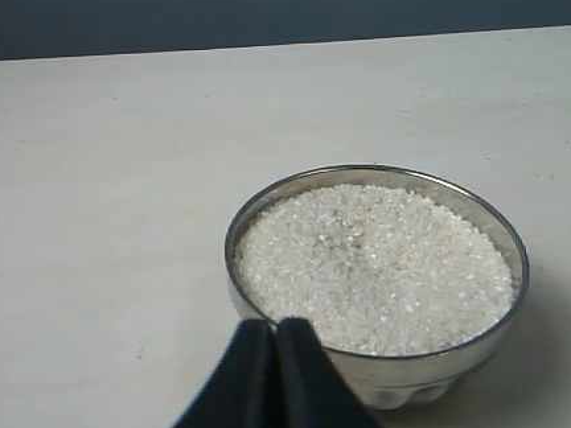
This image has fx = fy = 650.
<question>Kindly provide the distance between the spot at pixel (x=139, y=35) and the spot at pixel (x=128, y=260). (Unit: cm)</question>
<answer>Approximately 60 centimeters.</answer>
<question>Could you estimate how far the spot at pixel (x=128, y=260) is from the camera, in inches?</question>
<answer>16 inches, roughly.</answer>
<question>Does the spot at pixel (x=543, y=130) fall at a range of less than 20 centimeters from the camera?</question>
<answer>No</answer>
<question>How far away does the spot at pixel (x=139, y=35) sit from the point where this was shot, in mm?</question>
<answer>I'd estimate 914 millimeters.</answer>
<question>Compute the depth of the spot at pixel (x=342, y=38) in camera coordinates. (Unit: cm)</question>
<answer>94 centimeters from the camera.</answer>
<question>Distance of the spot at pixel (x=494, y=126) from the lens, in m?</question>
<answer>0.52 meters or so.</answer>
